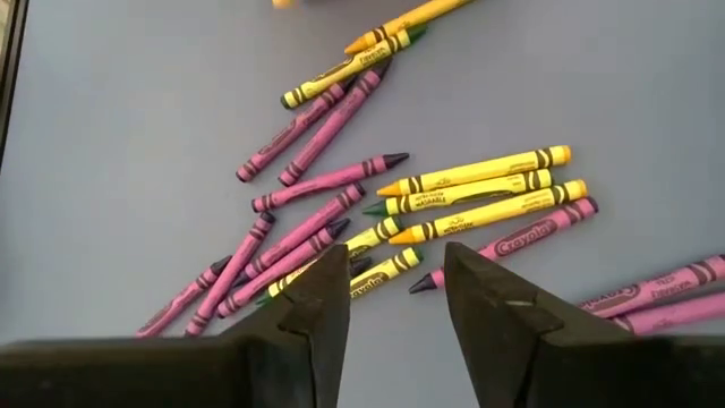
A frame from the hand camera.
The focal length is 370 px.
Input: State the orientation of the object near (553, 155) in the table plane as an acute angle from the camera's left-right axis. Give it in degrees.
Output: 8°
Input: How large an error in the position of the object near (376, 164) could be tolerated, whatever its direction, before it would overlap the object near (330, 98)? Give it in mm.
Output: 13 millimetres
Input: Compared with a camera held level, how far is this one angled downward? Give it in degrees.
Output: 71°
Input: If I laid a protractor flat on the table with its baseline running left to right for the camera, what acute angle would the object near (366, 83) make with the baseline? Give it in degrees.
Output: 47°
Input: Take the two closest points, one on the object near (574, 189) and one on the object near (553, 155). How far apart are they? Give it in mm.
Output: 9 millimetres
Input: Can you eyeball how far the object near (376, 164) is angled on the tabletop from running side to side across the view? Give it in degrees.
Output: 15°
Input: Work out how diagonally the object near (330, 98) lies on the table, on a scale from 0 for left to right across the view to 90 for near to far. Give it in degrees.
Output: 37°
